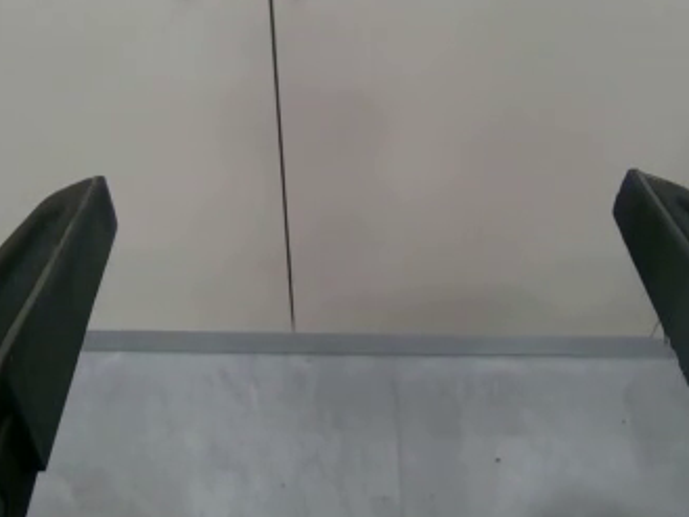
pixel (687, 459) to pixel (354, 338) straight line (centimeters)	40.2
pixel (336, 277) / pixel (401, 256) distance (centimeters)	7.2
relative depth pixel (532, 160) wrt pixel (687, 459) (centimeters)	-20.5
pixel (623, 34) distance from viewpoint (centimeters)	51.0
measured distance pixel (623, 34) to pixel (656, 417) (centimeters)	50.9
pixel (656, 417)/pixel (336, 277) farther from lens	pixel (656, 417)
